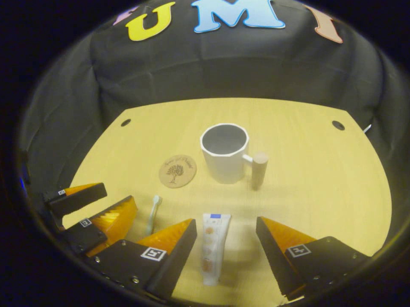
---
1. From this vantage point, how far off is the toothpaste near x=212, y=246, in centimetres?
18.8 centimetres
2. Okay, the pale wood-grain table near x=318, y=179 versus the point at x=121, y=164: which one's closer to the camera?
the pale wood-grain table near x=318, y=179
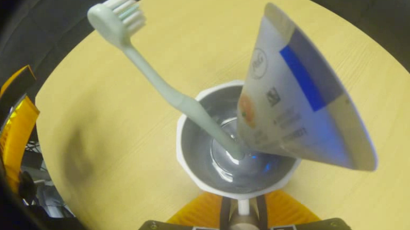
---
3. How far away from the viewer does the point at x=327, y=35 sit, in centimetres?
21.8 centimetres
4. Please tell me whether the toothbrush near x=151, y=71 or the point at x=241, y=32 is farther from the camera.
the point at x=241, y=32
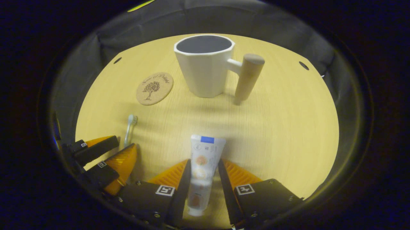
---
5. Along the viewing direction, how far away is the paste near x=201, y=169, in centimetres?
11.9 centimetres
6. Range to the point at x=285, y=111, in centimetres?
17.4 centimetres
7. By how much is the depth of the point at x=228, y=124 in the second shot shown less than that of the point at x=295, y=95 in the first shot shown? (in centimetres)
27.8 centimetres
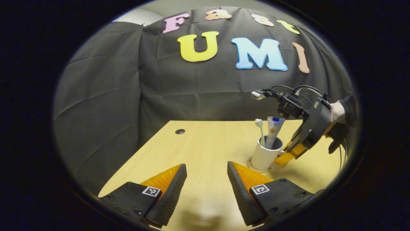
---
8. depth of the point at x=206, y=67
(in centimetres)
71.6 centimetres
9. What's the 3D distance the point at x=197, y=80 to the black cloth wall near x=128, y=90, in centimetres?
69.4 centimetres
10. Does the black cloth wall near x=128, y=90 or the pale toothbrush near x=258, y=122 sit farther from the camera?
the black cloth wall
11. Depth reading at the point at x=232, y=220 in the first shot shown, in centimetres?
22.4 centimetres
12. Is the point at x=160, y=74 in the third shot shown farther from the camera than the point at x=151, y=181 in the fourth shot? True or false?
true
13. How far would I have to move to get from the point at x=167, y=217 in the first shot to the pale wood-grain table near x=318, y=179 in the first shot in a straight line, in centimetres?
34.3 centimetres
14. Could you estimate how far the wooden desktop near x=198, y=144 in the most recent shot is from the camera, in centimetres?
48.5 centimetres
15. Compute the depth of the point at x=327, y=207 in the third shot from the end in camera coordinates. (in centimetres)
14.4 centimetres
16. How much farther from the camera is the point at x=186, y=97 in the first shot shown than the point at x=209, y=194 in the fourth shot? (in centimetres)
37.8 centimetres
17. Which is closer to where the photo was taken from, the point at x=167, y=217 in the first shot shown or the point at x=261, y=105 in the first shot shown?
the point at x=167, y=217 in the first shot shown
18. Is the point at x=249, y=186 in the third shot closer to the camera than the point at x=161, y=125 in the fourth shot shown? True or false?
true
